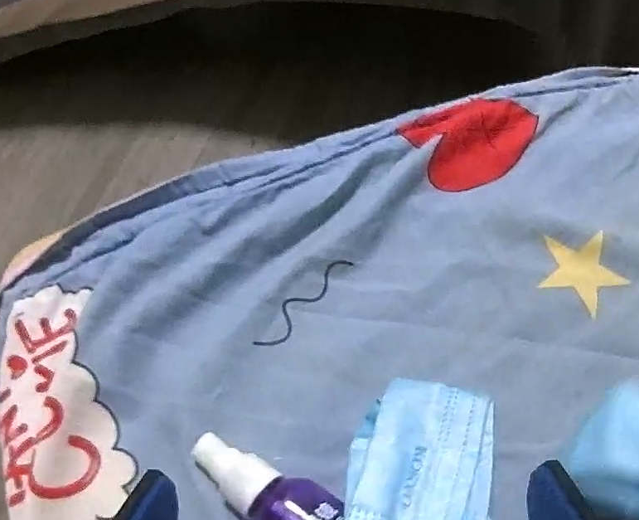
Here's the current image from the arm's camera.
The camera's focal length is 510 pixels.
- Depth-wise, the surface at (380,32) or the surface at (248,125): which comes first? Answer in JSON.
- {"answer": "surface at (248,125)"}
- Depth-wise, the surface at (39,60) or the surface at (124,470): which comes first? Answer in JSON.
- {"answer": "surface at (124,470)"}
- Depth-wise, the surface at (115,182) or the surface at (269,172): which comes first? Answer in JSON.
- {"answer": "surface at (269,172)"}
